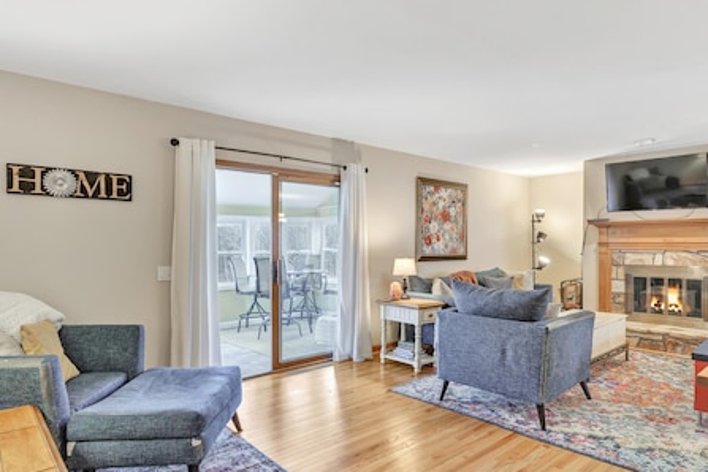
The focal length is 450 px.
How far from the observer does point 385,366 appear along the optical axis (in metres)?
4.56

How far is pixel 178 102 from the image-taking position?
12.5 ft

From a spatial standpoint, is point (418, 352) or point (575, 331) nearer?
point (575, 331)

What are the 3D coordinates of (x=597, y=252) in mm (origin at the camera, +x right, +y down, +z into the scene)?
(3243, 224, 5752)

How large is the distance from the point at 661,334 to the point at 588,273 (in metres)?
1.24

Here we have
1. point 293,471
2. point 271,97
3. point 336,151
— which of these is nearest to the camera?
point 293,471

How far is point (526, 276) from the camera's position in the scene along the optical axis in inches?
239

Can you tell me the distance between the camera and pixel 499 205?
6.83 m

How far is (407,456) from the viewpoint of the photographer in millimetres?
2570

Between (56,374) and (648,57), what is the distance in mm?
3652

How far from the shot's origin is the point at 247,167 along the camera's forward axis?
432 cm

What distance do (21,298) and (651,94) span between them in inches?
179

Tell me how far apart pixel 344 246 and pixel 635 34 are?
122 inches

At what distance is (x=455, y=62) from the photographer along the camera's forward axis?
9.53 ft

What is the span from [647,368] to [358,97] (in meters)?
3.73

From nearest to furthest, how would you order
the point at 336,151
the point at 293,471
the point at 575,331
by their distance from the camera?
the point at 293,471
the point at 575,331
the point at 336,151

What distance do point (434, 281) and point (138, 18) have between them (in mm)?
3668

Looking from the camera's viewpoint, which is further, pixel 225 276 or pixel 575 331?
pixel 225 276

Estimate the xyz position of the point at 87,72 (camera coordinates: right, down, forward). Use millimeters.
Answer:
(-1711, -1050, 3219)

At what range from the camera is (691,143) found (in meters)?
4.85

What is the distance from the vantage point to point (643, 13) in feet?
7.36

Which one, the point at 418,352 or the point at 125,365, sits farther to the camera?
the point at 418,352

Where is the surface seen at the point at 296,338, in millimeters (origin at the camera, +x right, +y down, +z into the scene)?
(-578, 1078, 4736)
